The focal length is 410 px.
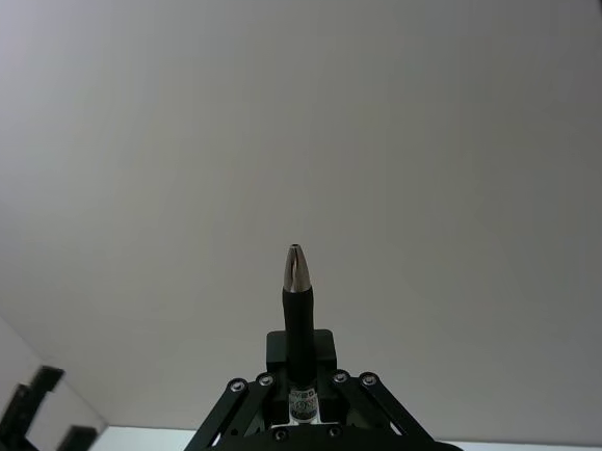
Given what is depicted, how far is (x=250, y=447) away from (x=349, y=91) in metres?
0.25

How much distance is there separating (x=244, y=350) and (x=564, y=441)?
0.37 m

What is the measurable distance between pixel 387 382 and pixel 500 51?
0.36 meters

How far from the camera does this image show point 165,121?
377 mm

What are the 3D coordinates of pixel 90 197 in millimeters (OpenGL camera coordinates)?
(-254, 33, -486)

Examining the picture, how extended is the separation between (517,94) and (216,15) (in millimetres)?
218

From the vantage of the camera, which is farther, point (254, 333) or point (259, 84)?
point (254, 333)

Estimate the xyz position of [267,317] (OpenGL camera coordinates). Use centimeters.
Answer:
(-4.0, -11.0, -48.9)

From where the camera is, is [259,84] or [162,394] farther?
[162,394]

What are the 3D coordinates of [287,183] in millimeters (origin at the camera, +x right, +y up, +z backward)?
(-12, 38, -367)

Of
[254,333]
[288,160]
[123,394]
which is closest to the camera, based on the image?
[288,160]

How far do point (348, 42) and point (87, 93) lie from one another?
26.8 centimetres

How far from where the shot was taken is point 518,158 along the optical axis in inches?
11.11

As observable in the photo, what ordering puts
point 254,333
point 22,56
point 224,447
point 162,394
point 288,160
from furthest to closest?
point 162,394, point 254,333, point 22,56, point 288,160, point 224,447

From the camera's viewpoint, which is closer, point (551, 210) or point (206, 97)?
point (551, 210)

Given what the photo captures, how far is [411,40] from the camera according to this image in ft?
0.87

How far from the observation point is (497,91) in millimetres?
264

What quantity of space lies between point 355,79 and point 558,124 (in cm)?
13.5

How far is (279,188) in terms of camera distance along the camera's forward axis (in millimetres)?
373

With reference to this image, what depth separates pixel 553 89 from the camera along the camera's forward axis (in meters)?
0.25

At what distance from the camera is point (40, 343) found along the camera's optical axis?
0.83 metres

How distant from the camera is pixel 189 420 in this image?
75.2cm

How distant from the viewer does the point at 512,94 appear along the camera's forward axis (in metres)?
0.26
